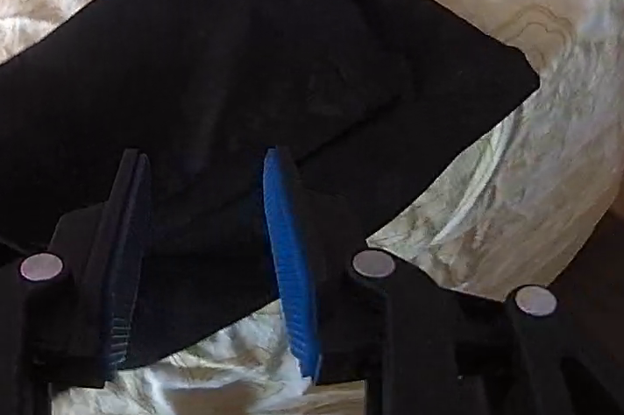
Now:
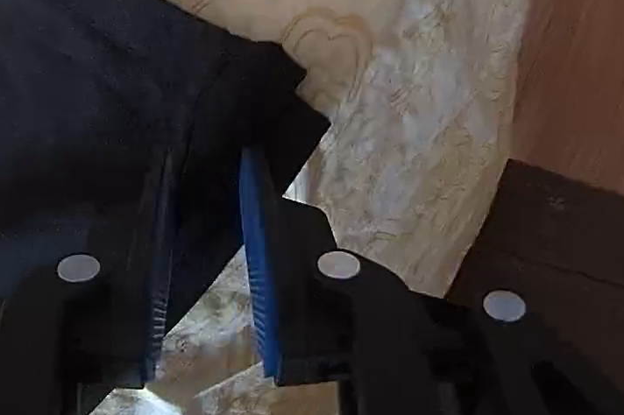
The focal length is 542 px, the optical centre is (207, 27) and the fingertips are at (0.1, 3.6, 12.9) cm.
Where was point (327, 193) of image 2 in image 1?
[512, 155]
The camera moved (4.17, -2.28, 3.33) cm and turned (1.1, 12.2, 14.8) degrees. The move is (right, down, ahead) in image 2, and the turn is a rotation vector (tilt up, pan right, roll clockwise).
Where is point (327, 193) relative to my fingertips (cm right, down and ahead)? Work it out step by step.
Match in image 1: (512, 155)
Lens distortion: noticeable, but triangulation still works here
With the camera's turn undone = (512, 155) rotated by (-1.1, -12.2, -14.8) degrees = (397, 93)
Parallax in y = 93 - 193 = -100 px
Pixels from centre = 93 - 27 = 66 px
Depth = (focal length * move down - pixels from centre * move ahead) / parallax = (542 * (-2.28) - 66 * 3.33) / (-100) = (-1235.76 - 219.78) / (-100) = -1455.54 / (-100) = 14.6 cm
Right of the camera: about 3.4 cm
Down from the camera: about 4.7 cm
From the fingertips = (right, down, depth) - fingertips = (3.4, 4.7, 14.6) - (0.1, 3.6, 12.9) = (3.3, 1.1, 1.7) cm
Would closing now pinch that exact spot? maybe
